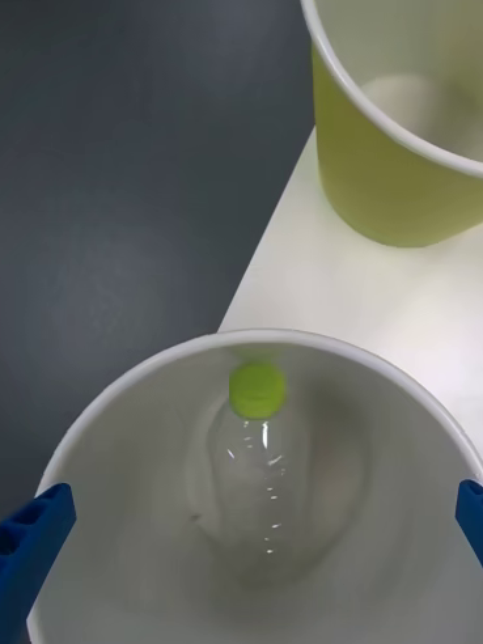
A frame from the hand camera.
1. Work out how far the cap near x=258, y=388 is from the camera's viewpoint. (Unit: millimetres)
279 mm
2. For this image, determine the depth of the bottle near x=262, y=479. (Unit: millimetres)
383 mm
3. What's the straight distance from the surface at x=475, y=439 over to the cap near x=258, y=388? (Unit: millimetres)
249 mm
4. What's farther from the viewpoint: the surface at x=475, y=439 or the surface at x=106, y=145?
the surface at x=106, y=145
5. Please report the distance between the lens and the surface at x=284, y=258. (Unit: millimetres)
454 mm
